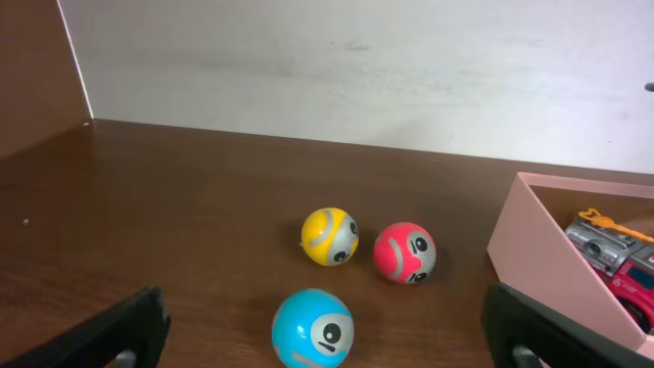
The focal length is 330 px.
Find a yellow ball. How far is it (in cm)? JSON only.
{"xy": [330, 230], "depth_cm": 32.1}
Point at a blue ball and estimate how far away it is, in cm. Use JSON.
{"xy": [312, 322], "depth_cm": 22.1}
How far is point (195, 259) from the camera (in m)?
0.350
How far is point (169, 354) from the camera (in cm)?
25.7
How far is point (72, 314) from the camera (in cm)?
28.4
